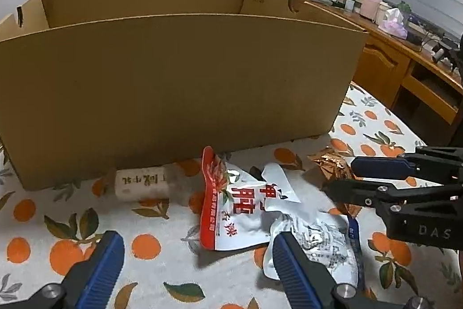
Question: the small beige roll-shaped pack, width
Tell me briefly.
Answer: Close to 2.3 cm.

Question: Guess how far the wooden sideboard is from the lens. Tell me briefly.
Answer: Its depth is about 92.6 cm.

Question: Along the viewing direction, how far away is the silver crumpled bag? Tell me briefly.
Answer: Maybe 16.2 cm.

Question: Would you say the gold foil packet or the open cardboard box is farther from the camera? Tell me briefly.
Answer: Probably the gold foil packet.

